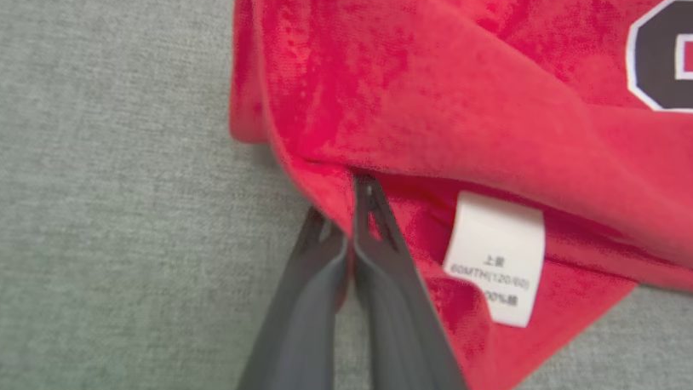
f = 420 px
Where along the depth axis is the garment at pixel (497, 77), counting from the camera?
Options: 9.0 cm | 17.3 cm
9.0 cm
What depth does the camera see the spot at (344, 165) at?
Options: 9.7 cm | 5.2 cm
9.7 cm
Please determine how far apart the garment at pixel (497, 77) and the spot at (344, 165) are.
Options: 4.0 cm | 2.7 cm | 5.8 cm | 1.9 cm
4.0 cm
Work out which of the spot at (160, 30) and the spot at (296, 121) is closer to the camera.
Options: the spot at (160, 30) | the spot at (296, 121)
the spot at (296, 121)
